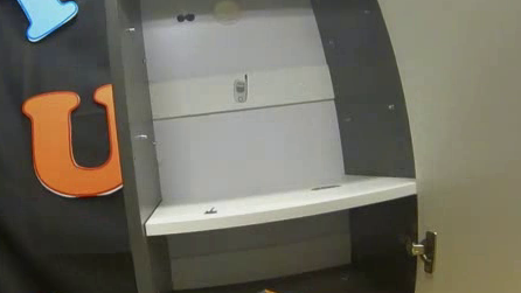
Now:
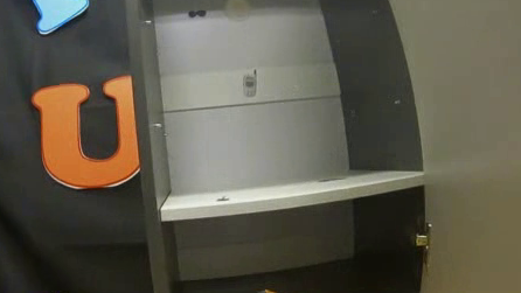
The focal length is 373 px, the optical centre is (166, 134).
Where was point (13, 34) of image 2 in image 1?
[3, 42]
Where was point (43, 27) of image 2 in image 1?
[33, 34]
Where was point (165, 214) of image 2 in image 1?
[150, 228]
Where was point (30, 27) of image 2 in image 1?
[20, 34]
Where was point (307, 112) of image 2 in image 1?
[300, 117]
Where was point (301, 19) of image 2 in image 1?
[293, 21]
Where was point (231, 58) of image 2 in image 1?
[221, 64]
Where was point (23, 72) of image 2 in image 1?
[14, 81]
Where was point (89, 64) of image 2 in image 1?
[79, 72]
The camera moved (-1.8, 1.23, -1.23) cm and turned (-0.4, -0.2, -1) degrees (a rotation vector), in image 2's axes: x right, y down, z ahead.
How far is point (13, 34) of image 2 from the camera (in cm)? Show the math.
Same point in image 1: (3, 42)
Lens distortion: too large to triangulate
Depth by eye ≈ 98.6 cm
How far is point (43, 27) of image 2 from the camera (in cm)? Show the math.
Same point in image 1: (33, 34)
Lens distortion: too large to triangulate
Depth by eye ≈ 99.0 cm
